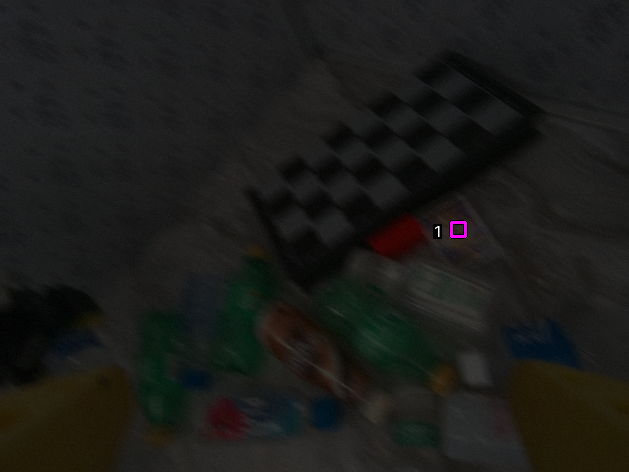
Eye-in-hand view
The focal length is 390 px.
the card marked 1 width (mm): 59
